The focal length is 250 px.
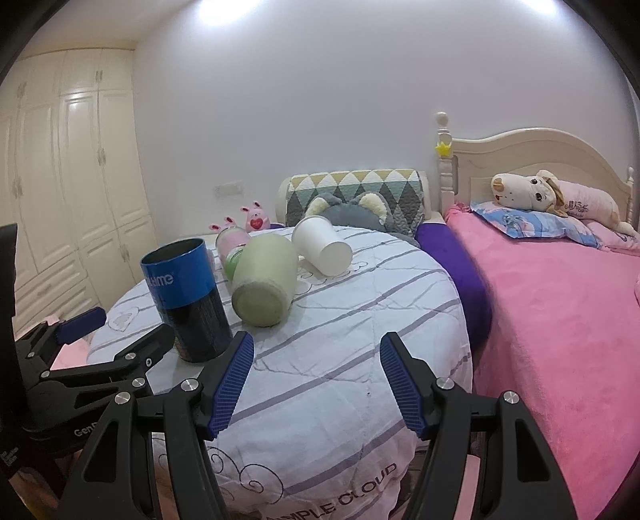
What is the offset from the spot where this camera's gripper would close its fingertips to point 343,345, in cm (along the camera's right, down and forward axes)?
(2.4, 2.8, 8.6)

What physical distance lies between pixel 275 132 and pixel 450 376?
142.3 cm

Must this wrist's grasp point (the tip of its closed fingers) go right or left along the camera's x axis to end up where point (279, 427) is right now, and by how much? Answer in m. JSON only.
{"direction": "left", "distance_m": 0.026}

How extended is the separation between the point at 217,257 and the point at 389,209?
0.775 meters

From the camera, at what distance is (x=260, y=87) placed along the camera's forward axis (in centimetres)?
111.3

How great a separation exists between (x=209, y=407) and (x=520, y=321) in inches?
22.64

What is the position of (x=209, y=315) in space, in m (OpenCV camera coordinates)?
(-0.096, 0.037, 0.208)

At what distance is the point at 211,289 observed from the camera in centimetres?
20.9

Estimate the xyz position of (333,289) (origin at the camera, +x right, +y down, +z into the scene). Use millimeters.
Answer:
(22, 19, 311)

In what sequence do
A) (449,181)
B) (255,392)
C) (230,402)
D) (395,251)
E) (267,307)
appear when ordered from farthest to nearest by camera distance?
(449,181) → (395,251) → (267,307) → (255,392) → (230,402)

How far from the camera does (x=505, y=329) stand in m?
0.422

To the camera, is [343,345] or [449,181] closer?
[343,345]

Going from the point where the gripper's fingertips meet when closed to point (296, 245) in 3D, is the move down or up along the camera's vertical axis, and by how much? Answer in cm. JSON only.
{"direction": "up", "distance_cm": 8.1}

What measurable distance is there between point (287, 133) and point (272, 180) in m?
0.300

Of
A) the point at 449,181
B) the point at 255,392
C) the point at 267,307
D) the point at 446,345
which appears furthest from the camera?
the point at 449,181

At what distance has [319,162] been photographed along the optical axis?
1256 millimetres

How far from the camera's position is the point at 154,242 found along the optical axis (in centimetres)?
188.0

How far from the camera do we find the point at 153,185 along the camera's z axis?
1.666m

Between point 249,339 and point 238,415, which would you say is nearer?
point 249,339

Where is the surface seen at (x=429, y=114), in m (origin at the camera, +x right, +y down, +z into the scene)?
(0.568, -0.800, 0.952)

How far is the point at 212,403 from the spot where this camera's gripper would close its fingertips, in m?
0.071

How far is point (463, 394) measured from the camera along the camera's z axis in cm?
6.6

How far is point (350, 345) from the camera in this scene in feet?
0.702

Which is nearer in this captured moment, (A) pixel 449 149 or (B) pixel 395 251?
(B) pixel 395 251

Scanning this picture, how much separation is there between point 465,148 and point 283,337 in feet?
4.054

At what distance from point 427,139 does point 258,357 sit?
126.4 centimetres

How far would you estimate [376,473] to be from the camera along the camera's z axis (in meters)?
0.130
